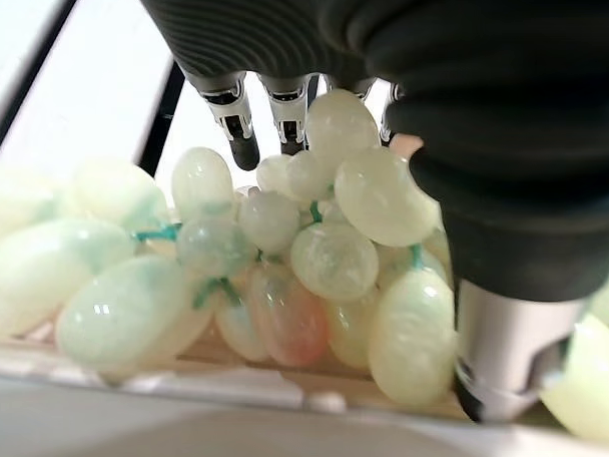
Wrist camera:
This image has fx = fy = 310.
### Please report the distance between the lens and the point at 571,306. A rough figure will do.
6 centimeters

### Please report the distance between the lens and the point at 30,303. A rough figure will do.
10 centimeters

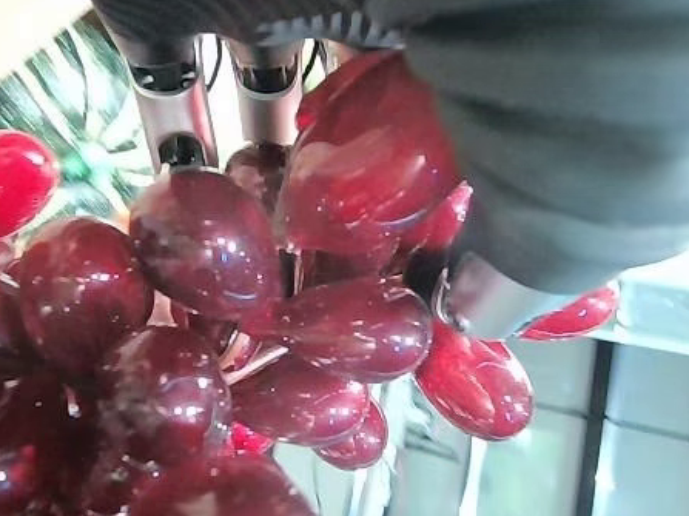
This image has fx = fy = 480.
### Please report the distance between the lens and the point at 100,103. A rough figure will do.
42 centimeters

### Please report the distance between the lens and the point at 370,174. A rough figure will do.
8 centimeters

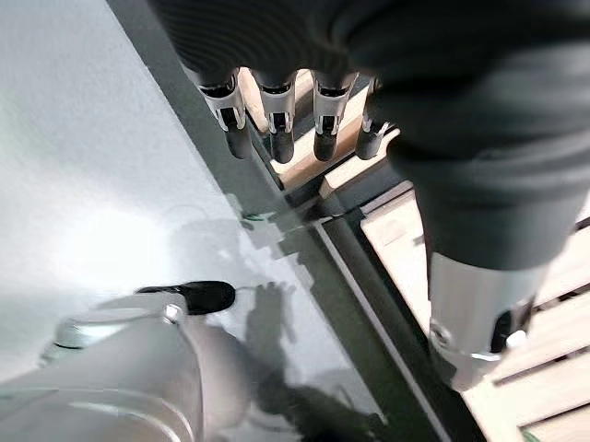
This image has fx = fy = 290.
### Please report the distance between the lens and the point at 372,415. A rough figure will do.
65 centimeters

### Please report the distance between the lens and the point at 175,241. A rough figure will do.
61 centimeters

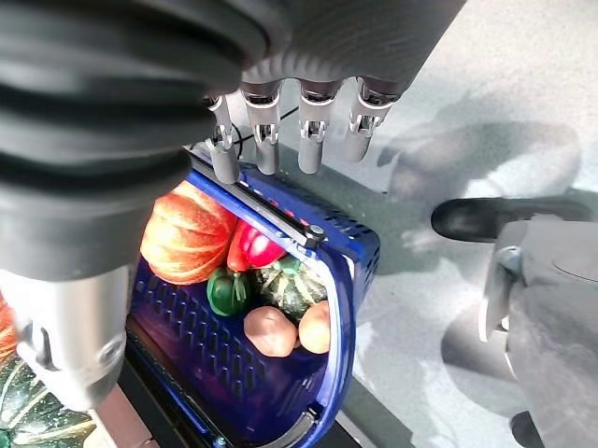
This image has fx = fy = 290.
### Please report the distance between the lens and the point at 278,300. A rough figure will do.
50 centimeters

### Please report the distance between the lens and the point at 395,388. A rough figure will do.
64 centimeters

